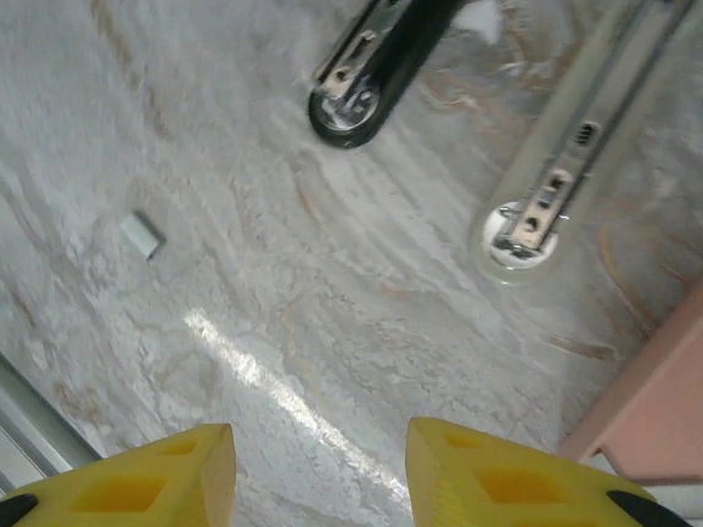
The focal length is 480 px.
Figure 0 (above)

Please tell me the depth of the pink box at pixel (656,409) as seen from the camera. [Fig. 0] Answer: Around 7.3 inches.
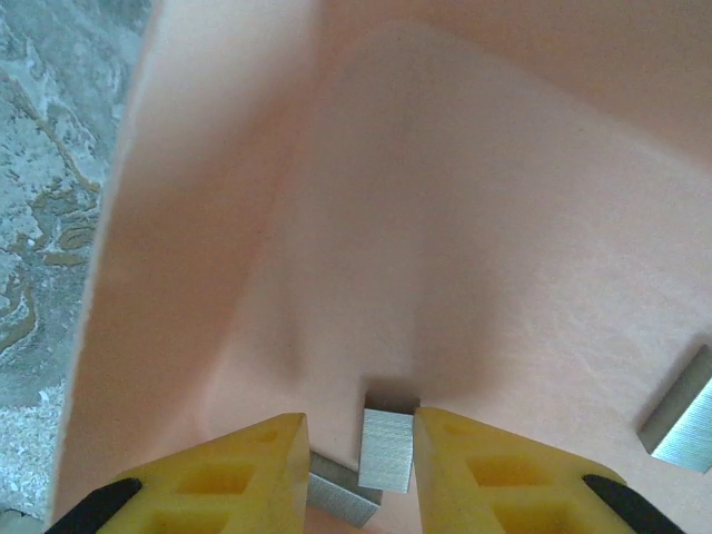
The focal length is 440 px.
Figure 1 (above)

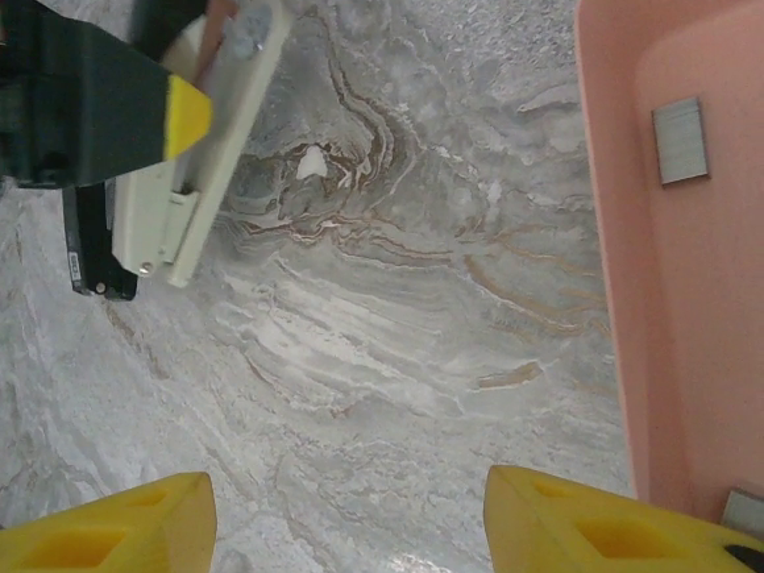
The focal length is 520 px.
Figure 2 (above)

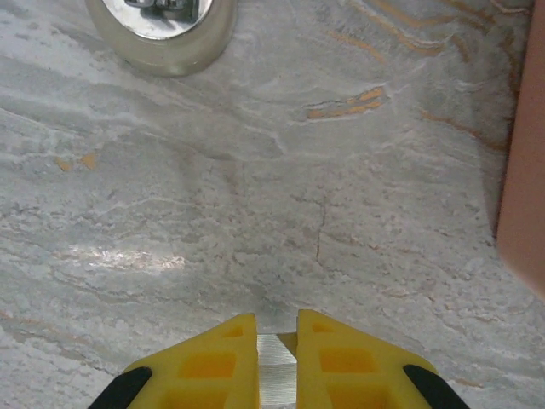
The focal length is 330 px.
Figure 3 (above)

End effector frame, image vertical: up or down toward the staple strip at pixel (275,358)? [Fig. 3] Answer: Down.
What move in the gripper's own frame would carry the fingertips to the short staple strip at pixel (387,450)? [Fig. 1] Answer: 0.2 inches right; 0.4 inches down; 0.1 inches forward.
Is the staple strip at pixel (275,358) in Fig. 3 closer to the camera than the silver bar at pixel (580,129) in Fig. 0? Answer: Yes.
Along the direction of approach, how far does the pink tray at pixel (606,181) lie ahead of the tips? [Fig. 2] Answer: Around 2.8 inches.
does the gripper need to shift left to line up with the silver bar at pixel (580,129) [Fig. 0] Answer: No.
